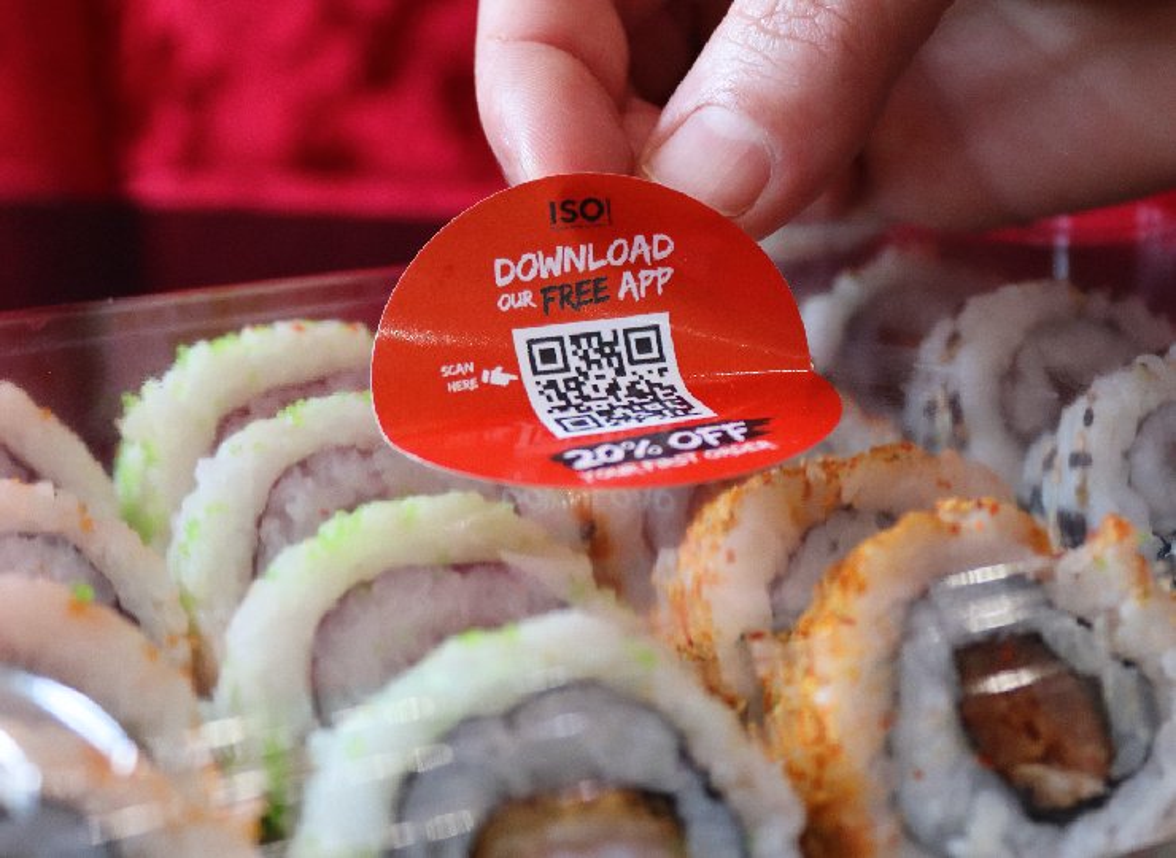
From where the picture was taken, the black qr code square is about 25 centimetres away.
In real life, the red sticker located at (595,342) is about 6 centimetres long.
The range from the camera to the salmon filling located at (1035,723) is 22 centimetres.
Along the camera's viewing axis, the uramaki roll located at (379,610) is 21 centimetres out.
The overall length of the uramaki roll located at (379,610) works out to 4 centimetres.
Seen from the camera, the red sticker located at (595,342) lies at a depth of 25 centimetres.
